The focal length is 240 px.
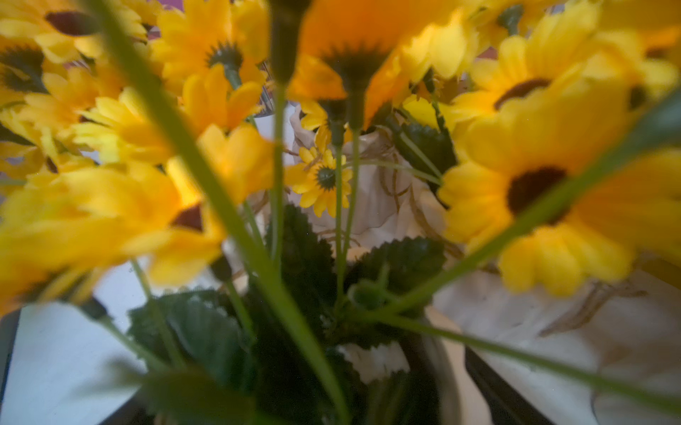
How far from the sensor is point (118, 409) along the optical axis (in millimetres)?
60

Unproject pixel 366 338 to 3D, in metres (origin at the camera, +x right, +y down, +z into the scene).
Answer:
(0.014, 0.044, 0.089)

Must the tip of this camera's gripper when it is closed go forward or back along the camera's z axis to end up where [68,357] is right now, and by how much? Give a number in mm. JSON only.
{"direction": "forward", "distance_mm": 57}

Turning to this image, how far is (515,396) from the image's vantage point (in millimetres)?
60

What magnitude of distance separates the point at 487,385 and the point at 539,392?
95 millimetres

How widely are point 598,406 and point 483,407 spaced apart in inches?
4.40

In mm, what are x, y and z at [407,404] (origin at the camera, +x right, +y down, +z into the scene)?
(20, 46, 61)

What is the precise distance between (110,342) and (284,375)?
155mm

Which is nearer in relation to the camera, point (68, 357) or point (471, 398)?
point (471, 398)

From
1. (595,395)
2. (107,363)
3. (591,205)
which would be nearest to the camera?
(591,205)

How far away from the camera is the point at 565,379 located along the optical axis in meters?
0.12

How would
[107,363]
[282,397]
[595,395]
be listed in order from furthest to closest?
[107,363] > [595,395] > [282,397]

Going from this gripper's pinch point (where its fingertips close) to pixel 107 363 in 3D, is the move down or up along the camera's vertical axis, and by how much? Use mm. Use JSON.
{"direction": "down", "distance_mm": 37}

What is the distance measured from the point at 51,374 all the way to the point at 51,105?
0.15 m

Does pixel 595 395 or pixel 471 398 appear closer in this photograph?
pixel 471 398

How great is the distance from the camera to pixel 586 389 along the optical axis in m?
0.12

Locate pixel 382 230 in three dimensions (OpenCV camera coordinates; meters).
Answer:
(0.044, 0.014, 0.197)

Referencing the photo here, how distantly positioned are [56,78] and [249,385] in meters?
0.13

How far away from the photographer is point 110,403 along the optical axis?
13.3 cm

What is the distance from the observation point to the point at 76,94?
9.8cm

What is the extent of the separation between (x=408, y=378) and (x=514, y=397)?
0.084 feet

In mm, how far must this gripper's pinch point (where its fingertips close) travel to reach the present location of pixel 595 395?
137

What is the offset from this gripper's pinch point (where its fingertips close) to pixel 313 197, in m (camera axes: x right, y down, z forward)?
(-0.009, -0.058, 0.031)

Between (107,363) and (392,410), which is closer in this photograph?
(392,410)

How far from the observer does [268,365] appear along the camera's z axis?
2.92 inches

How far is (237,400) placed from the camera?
0.06m

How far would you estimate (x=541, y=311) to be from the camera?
10.0cm
